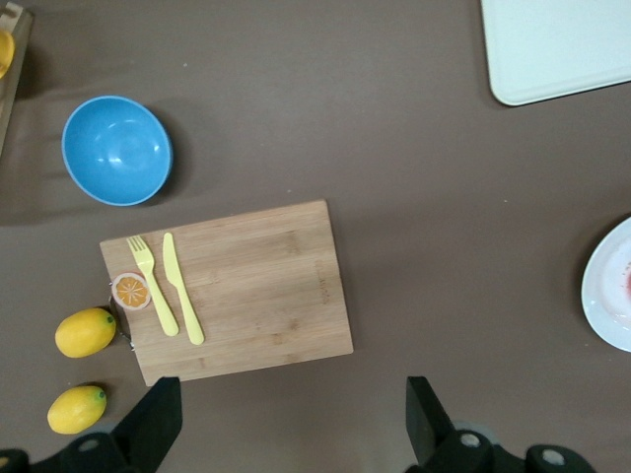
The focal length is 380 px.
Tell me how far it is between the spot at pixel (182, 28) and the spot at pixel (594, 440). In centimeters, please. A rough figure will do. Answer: 89 centimeters
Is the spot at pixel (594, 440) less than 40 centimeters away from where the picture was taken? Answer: nope
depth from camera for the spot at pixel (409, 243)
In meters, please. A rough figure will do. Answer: 0.56 meters
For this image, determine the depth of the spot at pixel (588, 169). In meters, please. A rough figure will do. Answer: 0.53 meters
